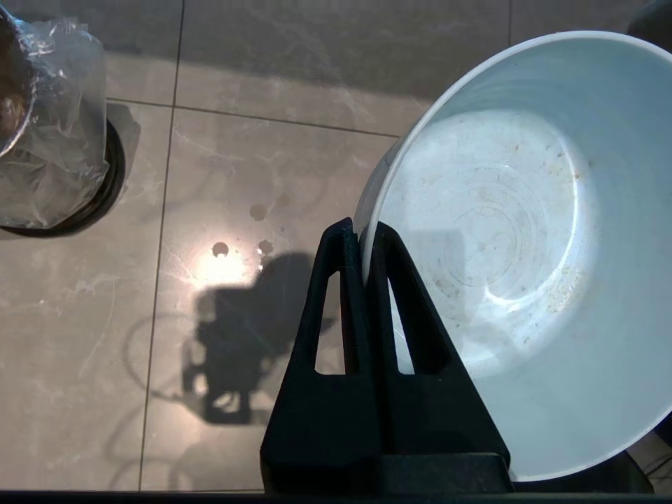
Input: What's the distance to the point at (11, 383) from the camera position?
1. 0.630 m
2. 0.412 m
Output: 1. 0.630 m
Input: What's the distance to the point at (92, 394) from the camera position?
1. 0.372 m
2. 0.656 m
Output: 2. 0.656 m
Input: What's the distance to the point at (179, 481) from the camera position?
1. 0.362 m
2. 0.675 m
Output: 2. 0.675 m
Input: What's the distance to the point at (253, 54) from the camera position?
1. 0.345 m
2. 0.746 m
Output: 2. 0.746 m
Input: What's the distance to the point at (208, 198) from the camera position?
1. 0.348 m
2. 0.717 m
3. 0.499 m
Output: 2. 0.717 m
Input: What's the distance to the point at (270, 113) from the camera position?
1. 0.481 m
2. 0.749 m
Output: 2. 0.749 m
